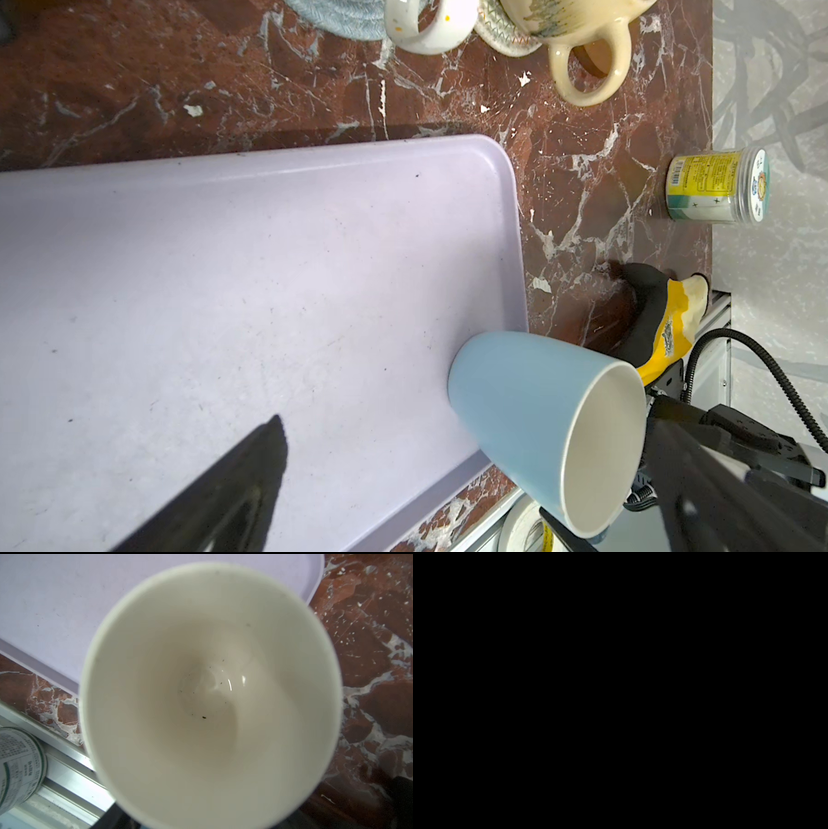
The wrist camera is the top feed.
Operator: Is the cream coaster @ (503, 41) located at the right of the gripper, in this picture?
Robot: Yep
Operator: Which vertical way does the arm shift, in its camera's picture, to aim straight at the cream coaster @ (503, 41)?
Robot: Up
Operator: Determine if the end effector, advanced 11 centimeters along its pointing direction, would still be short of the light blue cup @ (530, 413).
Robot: Nope
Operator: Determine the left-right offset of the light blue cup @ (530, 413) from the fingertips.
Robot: Right 3.4 centimeters
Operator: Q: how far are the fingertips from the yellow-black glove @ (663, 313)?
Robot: 36.3 centimeters
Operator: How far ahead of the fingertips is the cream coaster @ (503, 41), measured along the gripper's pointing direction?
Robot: 23.6 centimeters
